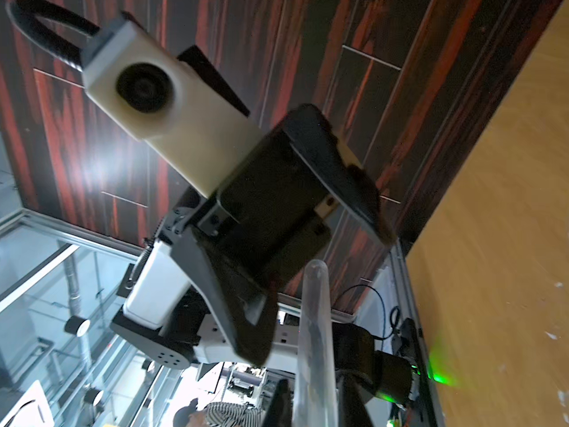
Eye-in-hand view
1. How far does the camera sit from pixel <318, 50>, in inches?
21 inches.
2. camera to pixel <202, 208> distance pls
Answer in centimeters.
16 centimeters.
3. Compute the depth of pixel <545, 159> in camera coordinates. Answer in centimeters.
32 centimeters.
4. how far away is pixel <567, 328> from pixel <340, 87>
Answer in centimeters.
46 centimeters.
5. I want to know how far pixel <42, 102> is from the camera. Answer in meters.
0.68 meters.
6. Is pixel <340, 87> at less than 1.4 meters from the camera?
Yep.
